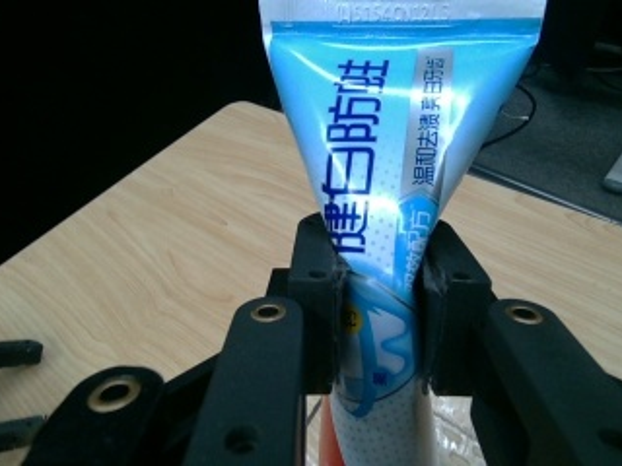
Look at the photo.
1. Assess if point (597, 181) is at a larger distance from the camera than point (387, 251).
yes
2. distance from camera to point (2, 437)?
about 29 centimeters
3. How far does point (187, 92) lie from the point of view of this shot?
about 103 centimeters
4. Work out how far point (370, 406) is from the camera's viewpoint.
about 9 centimeters
